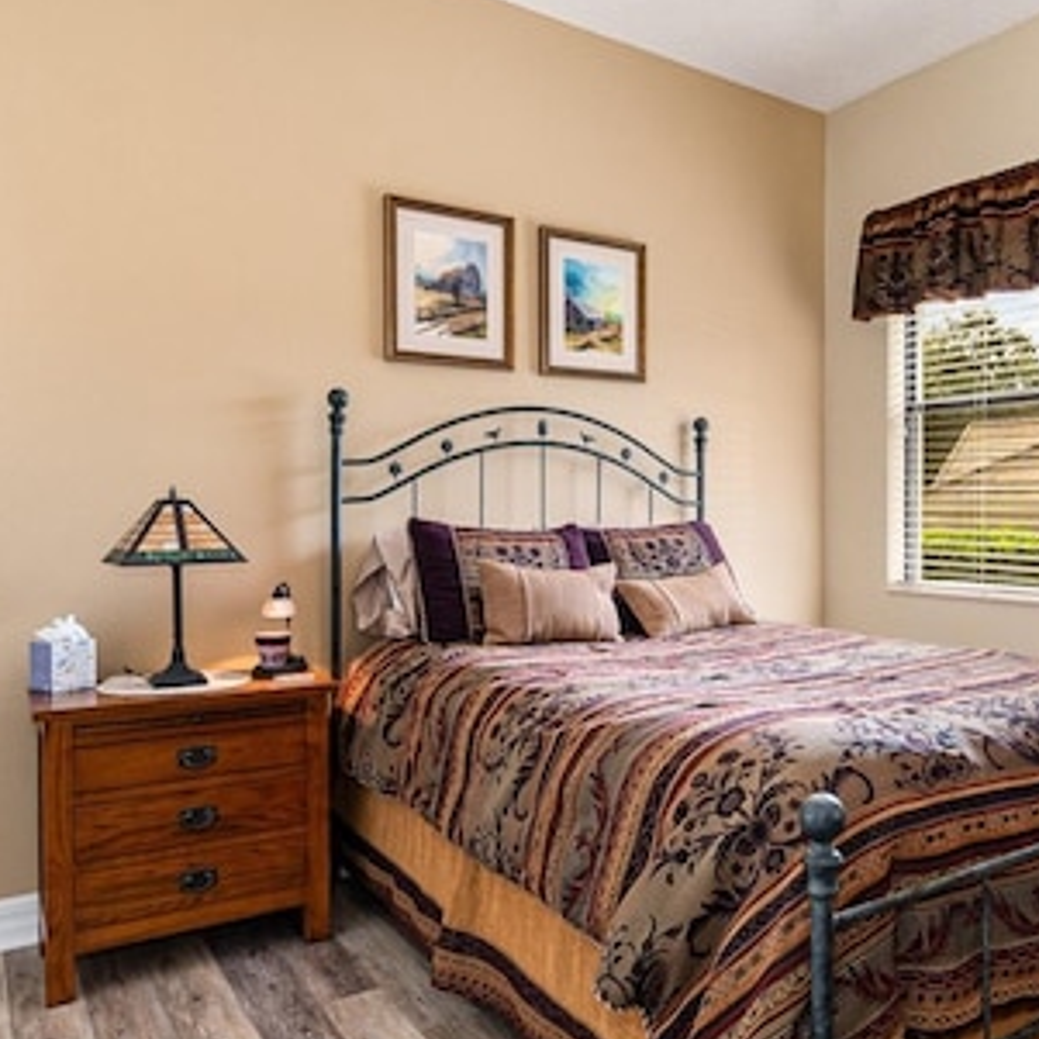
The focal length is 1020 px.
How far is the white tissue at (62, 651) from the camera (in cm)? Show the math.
Endpoints: (63, 616), (63, 695)
Real span ≈ 19.2 cm
Span in pixels = 695 − 616 = 79 px
Depth = focal length × real span / span in pixels = 1020 × 19.2 / 79 = 247.9 cm
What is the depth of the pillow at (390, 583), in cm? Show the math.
Endpoints: (381, 531), (391, 639)
Real span ≈ 32.7 cm
Span in pixels = √((391 − 381)² + (639 − 531)²) = 108 px
Depth = focal length × real span / span in pixels = 1020 × 32.7 / 108 = 308.8 cm
